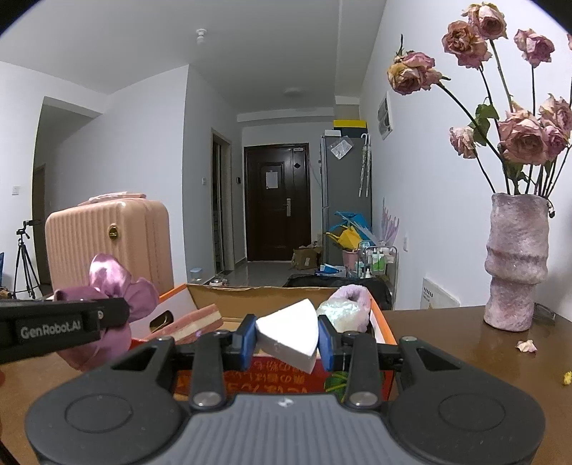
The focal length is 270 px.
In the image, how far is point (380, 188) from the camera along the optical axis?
2.380m

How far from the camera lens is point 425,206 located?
4.310ft

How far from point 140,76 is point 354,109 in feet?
9.397

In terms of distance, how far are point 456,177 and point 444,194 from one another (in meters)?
0.148

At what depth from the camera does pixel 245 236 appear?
4.898 meters

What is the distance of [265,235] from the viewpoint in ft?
15.910

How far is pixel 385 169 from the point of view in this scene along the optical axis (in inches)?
84.00

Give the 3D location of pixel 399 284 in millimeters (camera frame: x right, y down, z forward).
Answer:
(819, 189, 1814)

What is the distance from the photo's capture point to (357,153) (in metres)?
2.752

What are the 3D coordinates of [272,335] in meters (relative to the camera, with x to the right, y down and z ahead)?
(-0.007, 0.038, 0.127)

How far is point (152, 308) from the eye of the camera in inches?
7.90

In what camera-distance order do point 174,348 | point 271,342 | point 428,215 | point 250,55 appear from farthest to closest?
point 250,55 > point 428,215 > point 271,342 > point 174,348

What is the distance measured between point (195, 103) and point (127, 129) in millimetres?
893

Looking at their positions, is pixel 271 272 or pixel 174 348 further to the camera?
pixel 271 272

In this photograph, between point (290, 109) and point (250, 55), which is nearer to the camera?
point (250, 55)

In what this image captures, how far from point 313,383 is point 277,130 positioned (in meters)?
4.848

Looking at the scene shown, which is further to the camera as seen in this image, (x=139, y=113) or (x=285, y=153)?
(x=285, y=153)

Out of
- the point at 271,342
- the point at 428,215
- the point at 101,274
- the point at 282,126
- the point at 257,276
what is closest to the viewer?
the point at 271,342

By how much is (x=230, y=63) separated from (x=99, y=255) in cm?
324.2

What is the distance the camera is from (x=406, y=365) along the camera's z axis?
0.073 m

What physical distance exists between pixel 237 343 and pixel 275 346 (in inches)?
1.27

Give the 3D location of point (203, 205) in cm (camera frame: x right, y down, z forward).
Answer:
(-103.8, -65.7, 317.5)

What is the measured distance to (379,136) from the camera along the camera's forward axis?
2226mm
